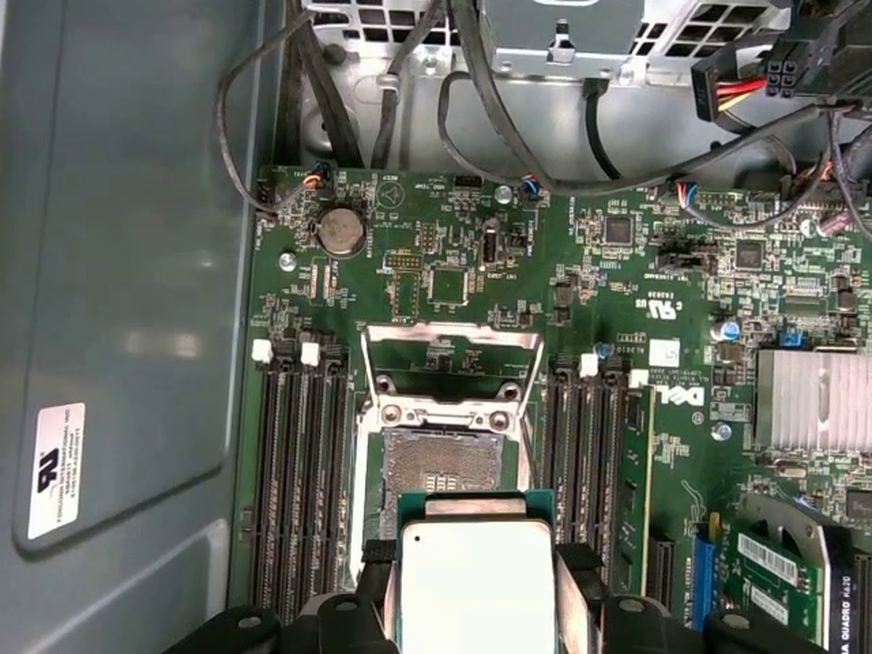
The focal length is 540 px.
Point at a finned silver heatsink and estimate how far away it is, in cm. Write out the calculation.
Position in the image: (812, 394)
Edges: (813, 450), (816, 352)
Size in the image = √((816 − 813)² + (450 − 352)²) = 98 px
Real size ≈ 4.1 cm
Depth = focal length × real size / size in the image = 540 × 4.1 / 98 = 22.6 cm
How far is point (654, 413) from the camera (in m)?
0.23
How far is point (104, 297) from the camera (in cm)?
14.4
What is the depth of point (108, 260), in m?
0.14
